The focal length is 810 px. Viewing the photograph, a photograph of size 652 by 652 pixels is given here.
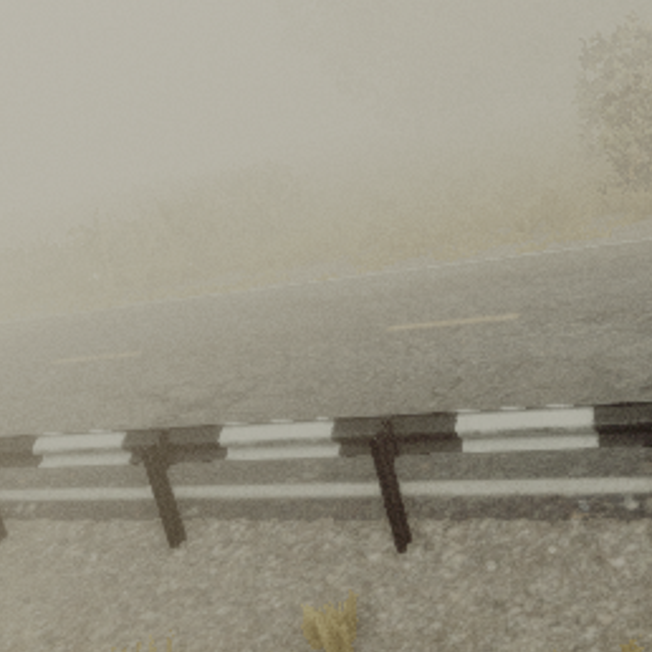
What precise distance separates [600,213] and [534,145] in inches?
525

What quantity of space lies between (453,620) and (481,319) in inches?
200

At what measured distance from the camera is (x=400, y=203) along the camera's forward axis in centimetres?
2221

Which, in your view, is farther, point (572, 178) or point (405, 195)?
point (405, 195)

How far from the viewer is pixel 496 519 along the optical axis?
19.3 feet

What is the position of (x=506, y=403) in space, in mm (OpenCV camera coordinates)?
(1670, 675, 7273)

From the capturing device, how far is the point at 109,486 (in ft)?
27.1

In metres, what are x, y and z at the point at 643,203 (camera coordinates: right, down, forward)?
(5.91, -2.29, 14.12)

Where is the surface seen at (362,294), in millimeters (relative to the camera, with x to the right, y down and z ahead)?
(645, -545, 12718)

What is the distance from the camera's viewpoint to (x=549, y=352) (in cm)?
804

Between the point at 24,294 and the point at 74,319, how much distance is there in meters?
6.05

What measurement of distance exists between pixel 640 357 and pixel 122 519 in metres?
4.88

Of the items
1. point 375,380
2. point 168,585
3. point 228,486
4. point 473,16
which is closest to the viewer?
point 168,585

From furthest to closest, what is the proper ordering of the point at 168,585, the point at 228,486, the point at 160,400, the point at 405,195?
the point at 405,195, the point at 160,400, the point at 228,486, the point at 168,585

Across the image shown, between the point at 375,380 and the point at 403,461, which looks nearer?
the point at 403,461

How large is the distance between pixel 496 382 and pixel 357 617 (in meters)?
3.03

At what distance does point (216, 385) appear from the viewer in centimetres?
1008

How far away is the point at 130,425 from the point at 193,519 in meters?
2.56

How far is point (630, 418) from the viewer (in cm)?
501

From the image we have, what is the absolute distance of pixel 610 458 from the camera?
19.4 ft

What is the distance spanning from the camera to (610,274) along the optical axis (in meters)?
10.1
